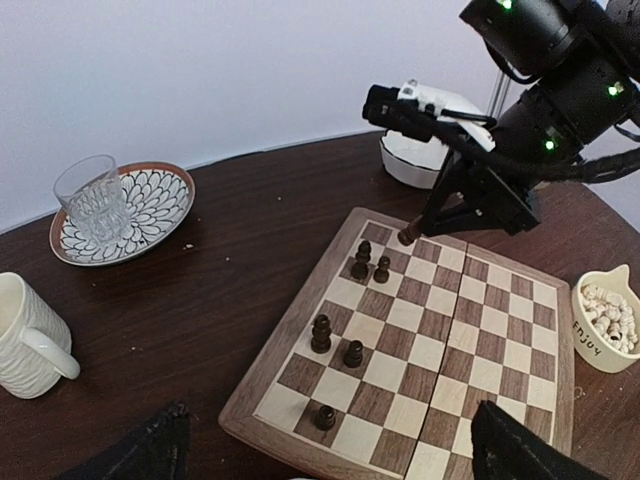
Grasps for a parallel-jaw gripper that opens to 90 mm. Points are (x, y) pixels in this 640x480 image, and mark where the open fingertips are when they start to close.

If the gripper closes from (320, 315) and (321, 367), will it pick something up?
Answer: Yes

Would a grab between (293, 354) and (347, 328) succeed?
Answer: Yes

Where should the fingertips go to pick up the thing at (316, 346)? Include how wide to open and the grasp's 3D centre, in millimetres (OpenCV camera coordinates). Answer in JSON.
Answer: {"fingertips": [[299, 342], [341, 338]], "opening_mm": 34, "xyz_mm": [-7, 73, 265]}

